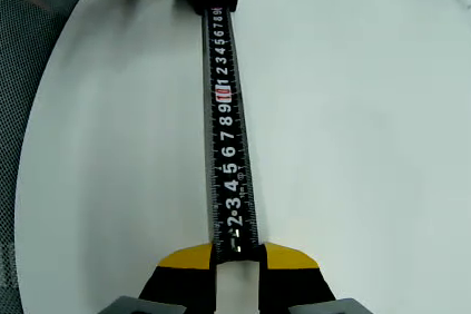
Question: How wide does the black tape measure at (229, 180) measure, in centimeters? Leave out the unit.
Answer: 2.2

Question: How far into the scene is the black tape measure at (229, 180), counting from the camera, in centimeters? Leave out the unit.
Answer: 11.9

